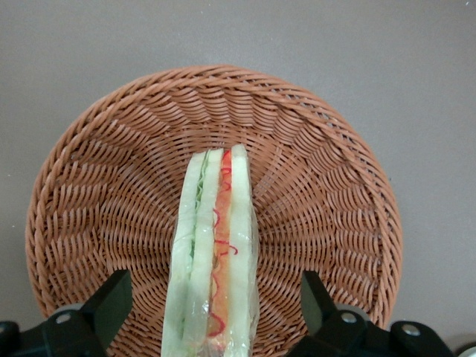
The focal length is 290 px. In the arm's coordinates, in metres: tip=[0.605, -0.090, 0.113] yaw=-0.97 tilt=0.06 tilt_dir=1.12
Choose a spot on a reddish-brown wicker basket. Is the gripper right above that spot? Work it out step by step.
Reddish-brown wicker basket: pixel (97, 187)
Where the gripper would land: (220, 267)
Gap right in the picture ≈ -0.116 m
Gap up in the picture ≈ 0.038 m
Picture right, in the arm's axes = (cos(yaw), sin(yaw)) = (cos(-0.97), sin(-0.97)) = (0.565, -0.825)
Picture up, in the arm's axes = (-sin(yaw), cos(yaw)) = (0.825, 0.565)
Move = gap right × picture right + gap up × picture up = -0.116 × (0.565, -0.825) + 0.038 × (0.825, 0.565) = (-0.034, 0.117) m
Target = tip + move = (0.605, -0.090) + (-0.034, 0.117) = (0.571, 0.027) m
Length of the move = √((-0.034)² + 0.117²) = 0.122 m
Lined up (within 0.02 m)? 0.122 ≥ 0.02, so no
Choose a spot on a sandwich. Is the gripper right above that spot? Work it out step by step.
Sandwich: pixel (216, 245)
Where the gripper would land: (220, 267)
Gap right in the picture ≈ -0.003 m
Gap up in the picture ≈ 0.011 m
Picture right, in the arm's axes = (cos(yaw), sin(yaw)) = (cos(-0.97), sin(-0.97)) = (0.565, -0.825)
Picture up, in the arm's axes = (-sin(yaw), cos(yaw)) = (0.825, 0.565)
Move = gap right × picture right + gap up × picture up = -0.003 × (0.565, -0.825) + 0.011 × (0.825, 0.565) = (0.007, 0.009) m
Target = tip + move = (0.605, -0.090) + (0.007, 0.009) = (0.612, -0.081) m
Length of the move = √(0.007² + 0.009²) = 0.011 m
Lined up (within 0.02 m)? 0.011 < 0.02, so yes
